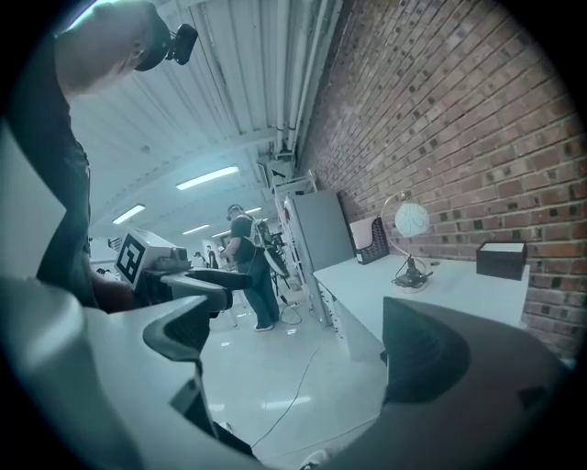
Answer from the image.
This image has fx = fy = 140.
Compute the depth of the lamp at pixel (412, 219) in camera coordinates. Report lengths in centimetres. About 39.6cm
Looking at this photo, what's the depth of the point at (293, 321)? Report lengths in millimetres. About 1650mm
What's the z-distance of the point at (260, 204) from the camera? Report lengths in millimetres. About 3818mm
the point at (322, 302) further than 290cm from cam No
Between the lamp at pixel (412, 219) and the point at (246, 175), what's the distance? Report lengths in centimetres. About 346.7cm
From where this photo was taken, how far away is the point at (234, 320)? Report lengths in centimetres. About 185.2cm
